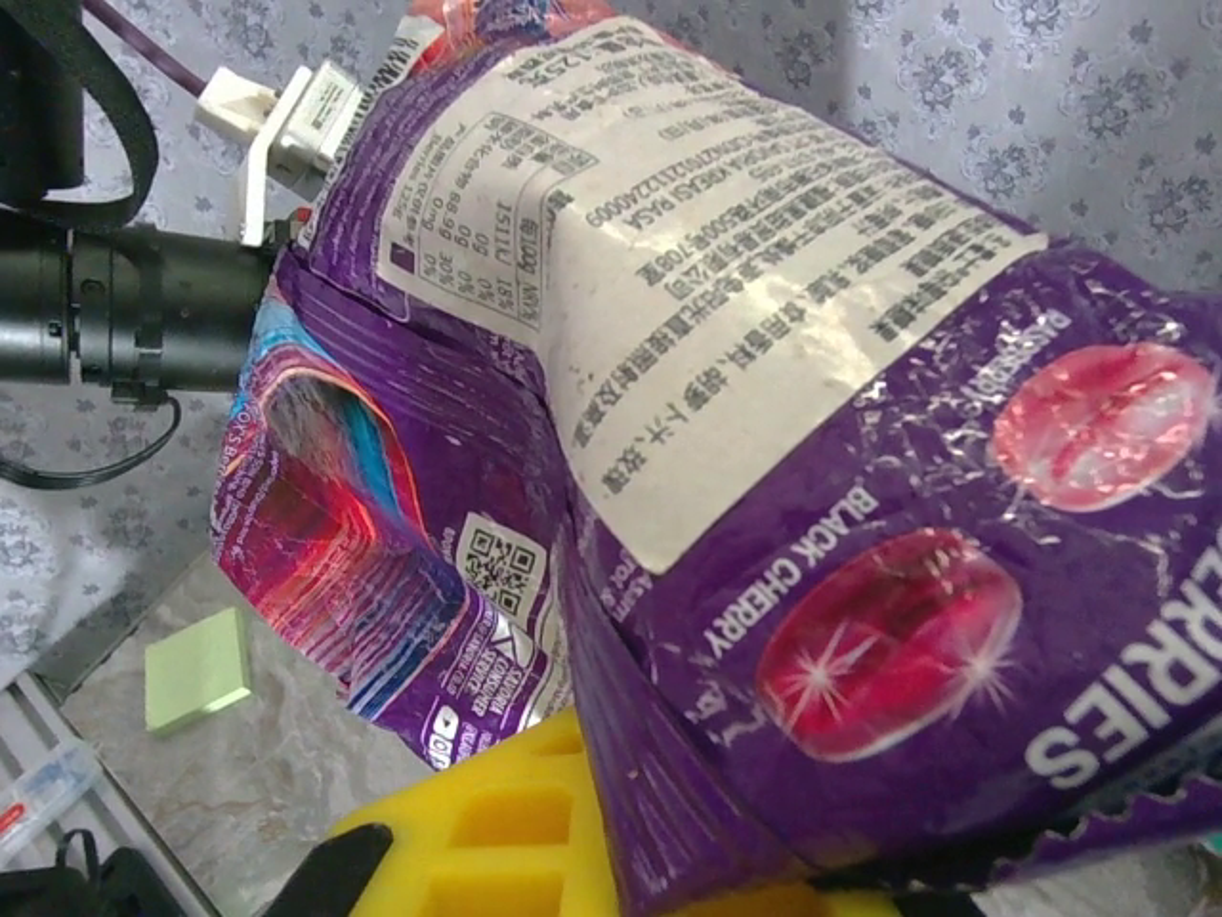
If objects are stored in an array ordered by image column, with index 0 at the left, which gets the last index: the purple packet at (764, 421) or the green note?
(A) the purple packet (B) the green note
(A)
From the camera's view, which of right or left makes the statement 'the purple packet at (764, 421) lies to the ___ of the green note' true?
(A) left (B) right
(B)
